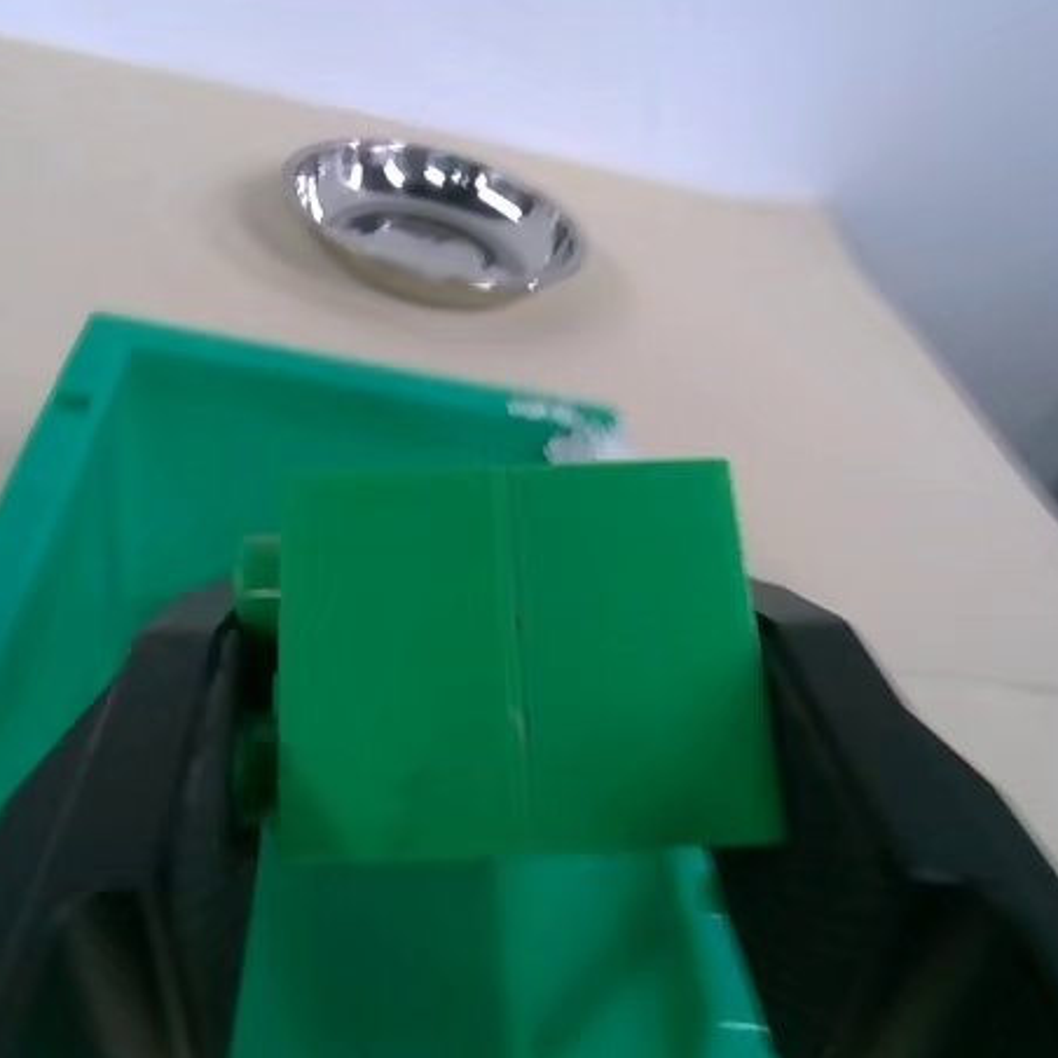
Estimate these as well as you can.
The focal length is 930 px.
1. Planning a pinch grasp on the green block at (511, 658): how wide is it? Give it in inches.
1.6
